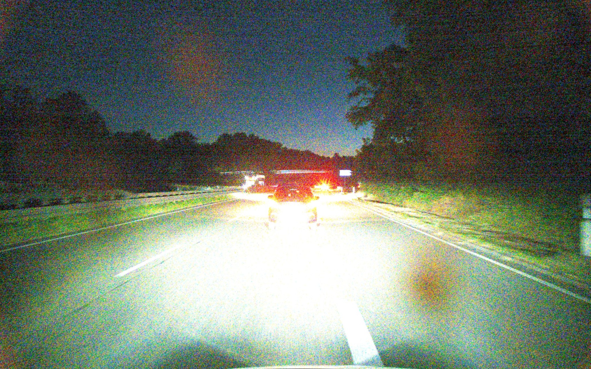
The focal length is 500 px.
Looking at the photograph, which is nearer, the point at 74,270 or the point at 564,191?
the point at 74,270

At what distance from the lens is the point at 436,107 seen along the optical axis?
85.8 feet

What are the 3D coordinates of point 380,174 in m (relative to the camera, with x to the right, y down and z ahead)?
(8.54, -0.73, 53.02)

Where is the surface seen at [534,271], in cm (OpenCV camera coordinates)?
(425, 155, 901)

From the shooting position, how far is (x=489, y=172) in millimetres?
22220

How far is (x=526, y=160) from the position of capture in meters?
18.2

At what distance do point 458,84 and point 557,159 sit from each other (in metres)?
6.67

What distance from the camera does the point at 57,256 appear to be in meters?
10.3

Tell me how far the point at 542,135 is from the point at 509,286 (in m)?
8.65

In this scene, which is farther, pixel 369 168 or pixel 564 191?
pixel 369 168

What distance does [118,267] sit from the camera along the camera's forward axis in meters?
9.16

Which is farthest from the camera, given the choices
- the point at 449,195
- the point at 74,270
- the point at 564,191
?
the point at 449,195

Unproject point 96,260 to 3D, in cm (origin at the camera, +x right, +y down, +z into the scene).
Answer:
(-401, 149, 977)

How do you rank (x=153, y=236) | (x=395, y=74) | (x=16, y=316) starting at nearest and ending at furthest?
1. (x=16, y=316)
2. (x=153, y=236)
3. (x=395, y=74)

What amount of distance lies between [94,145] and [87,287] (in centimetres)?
6664

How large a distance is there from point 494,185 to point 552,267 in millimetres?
14539

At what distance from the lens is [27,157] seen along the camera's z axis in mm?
56243

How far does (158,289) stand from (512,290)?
5.23 meters

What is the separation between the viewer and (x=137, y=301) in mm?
6488

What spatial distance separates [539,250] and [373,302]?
667 centimetres

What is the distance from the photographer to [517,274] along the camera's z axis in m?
8.66

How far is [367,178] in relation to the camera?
62.2m

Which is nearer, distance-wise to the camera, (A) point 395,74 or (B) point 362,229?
(B) point 362,229
